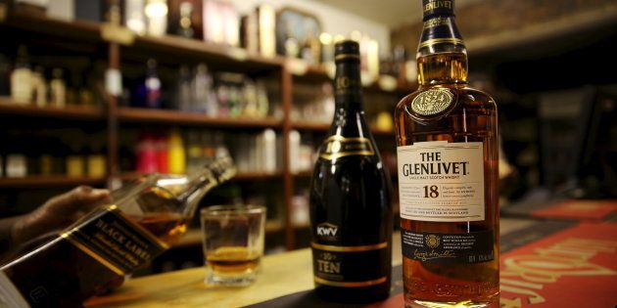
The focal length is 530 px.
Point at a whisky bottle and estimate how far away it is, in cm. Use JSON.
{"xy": [351, 198], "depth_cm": 56.5}
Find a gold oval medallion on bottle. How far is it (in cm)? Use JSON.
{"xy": [432, 102], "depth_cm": 49.8}
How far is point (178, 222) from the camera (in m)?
0.59
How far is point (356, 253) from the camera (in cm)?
53.9
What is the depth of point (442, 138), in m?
0.49
